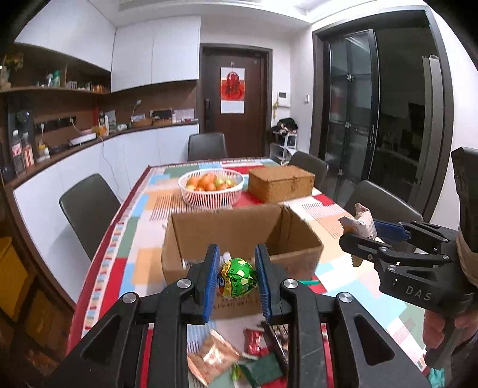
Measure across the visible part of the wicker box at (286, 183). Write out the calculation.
True span ≈ 28.2 cm
Opposite edges: (248, 187), (314, 181)
Apparent span = √((314 − 248)² + (187 − 181)²) = 66 px
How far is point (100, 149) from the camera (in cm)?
117.2
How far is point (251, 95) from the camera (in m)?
2.250
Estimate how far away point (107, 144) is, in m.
1.300
